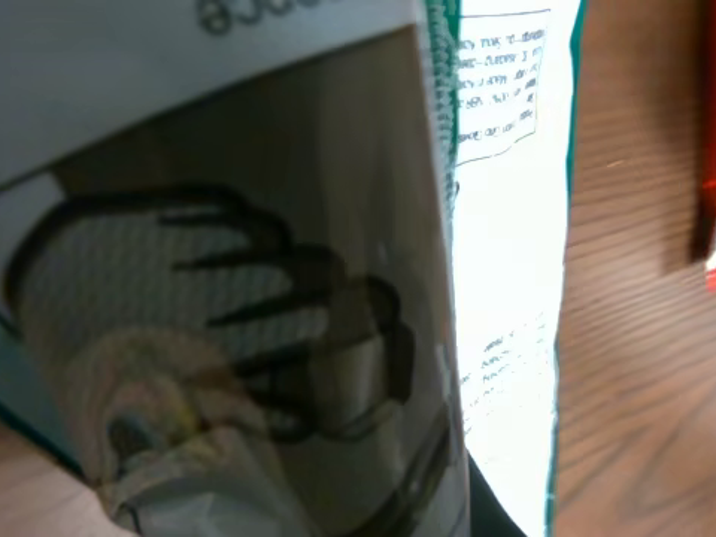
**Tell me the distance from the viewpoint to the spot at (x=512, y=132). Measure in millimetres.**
112 millimetres

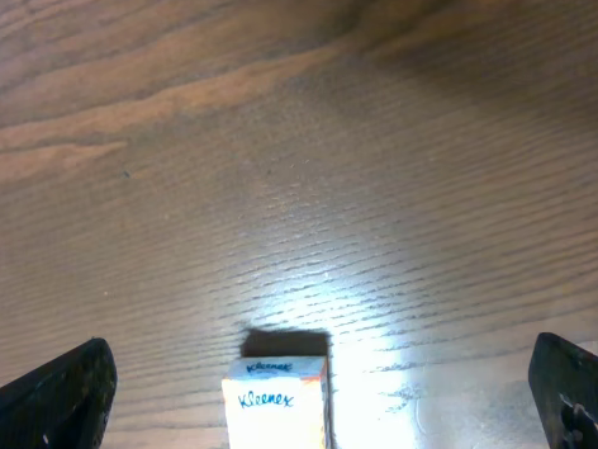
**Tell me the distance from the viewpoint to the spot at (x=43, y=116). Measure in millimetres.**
239 millimetres

